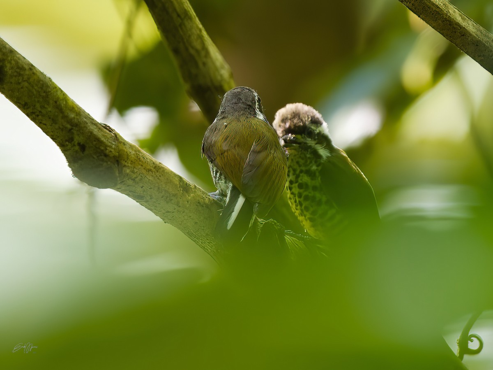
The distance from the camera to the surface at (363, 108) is eighteen inches.
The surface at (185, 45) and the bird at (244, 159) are six inches apart.
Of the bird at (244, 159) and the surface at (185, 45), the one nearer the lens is the bird at (244, 159).
